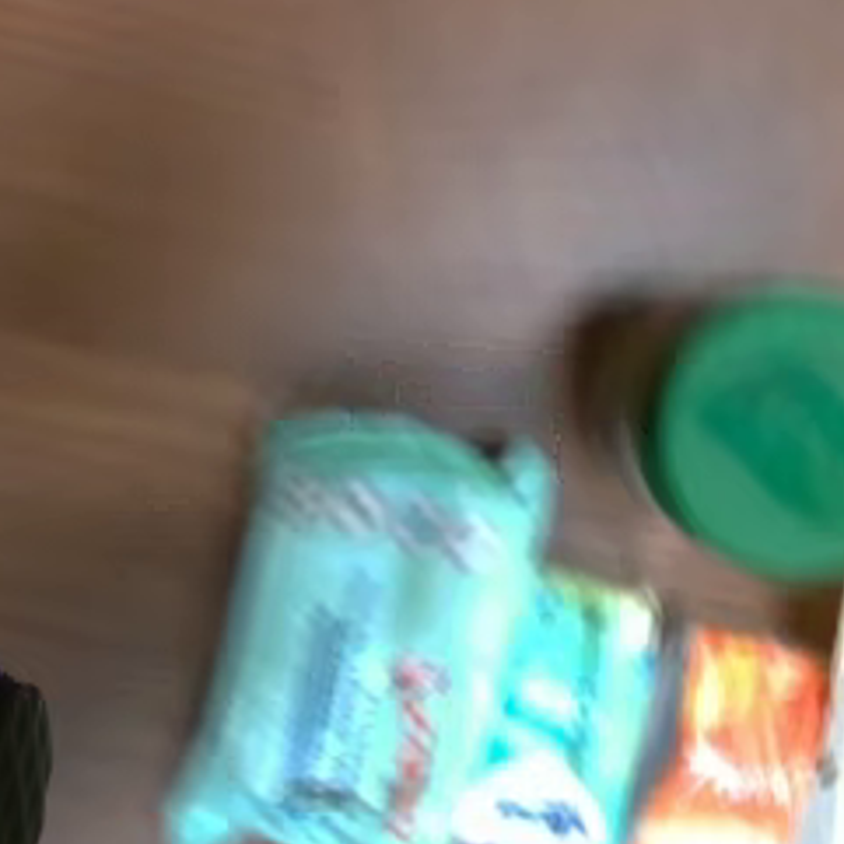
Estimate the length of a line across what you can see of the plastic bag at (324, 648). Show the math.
True size ~ 7.0 cm
Opposite edges: (227, 622), (494, 694)
Size in pixels = sqrt((494 - 227)**2 + (694 - 622)**2) = 277 px
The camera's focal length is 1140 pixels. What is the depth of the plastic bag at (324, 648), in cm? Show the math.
Distance from the camera = focal length * true size / size in pixels = 1140 * 7.0 / 277 = 28.8 cm
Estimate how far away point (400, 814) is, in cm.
28.7
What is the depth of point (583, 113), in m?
0.329
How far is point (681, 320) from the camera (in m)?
0.335
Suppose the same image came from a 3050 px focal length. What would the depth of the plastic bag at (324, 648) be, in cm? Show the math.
Distance from the camera = focal length * true size / size in pixels = 3050 * 7.0 / 277 = 77.1 cm
